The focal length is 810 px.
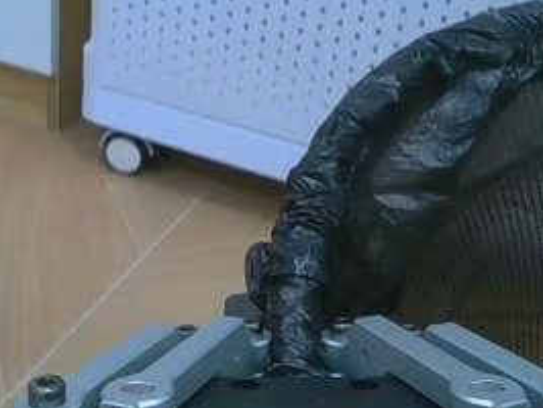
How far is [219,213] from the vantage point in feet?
2.743

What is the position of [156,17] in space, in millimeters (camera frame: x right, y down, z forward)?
(-110, -178, 753)

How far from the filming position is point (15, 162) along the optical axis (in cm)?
86.8

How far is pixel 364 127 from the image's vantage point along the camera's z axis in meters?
0.202

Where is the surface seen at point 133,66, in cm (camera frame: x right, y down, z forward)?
(-13.7, -13.8, 79.2)

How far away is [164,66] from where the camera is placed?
778 millimetres

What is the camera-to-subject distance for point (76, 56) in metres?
0.878

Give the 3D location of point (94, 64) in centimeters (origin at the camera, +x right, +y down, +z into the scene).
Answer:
(-18.0, -14.3, 80.7)

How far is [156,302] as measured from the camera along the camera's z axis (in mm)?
707

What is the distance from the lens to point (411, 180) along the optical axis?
208 mm

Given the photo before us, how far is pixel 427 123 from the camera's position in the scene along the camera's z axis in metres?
0.211

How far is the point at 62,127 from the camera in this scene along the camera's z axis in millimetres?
932
